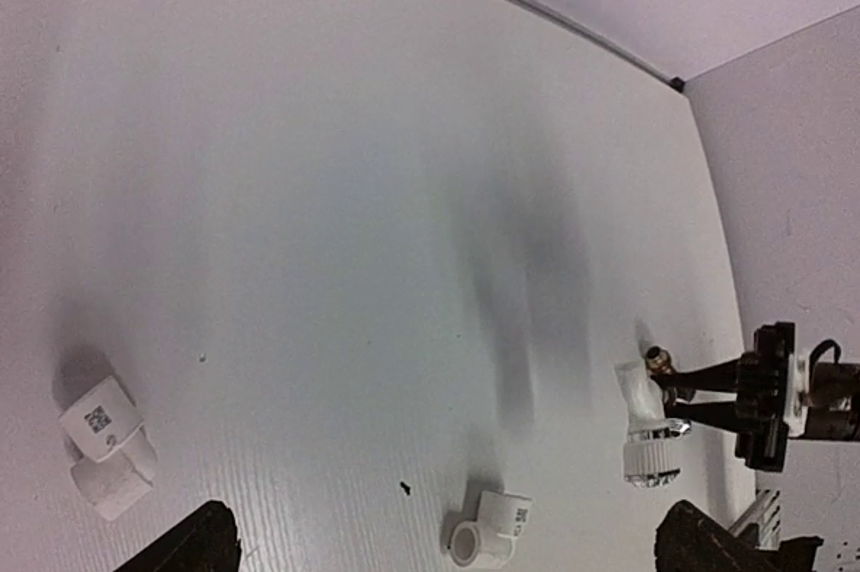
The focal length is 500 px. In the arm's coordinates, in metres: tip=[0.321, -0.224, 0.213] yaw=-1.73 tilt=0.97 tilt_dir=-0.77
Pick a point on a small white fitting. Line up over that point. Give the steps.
Small white fitting: at (483, 543)
Spot straight below the gripper: (219, 456)
Gap right in the image ≈ 0.165 m
Gap up in the image ≈ -0.059 m
Image right, in the arm's axes = (cos(yaw), sin(yaw)) = (cos(-1.73), sin(-1.73)) = (-0.159, -0.987)
Image up, in the arm's axes = (-sin(yaw), cos(yaw)) = (0.987, -0.159)
Move = gap right × image right + gap up × image up = 0.165 × (-0.159, -0.987) + (-0.059) × (0.987, -0.159) = (-0.084, -0.153) m
New position = tip + move = (0.321, -0.224) + (-0.084, -0.153) = (0.237, -0.377) m
Length of the move = √((-0.084)² + (-0.153)²) = 0.175 m
Lined up before the move (within 0.02 m)? 0.175 ≥ 0.02, so no
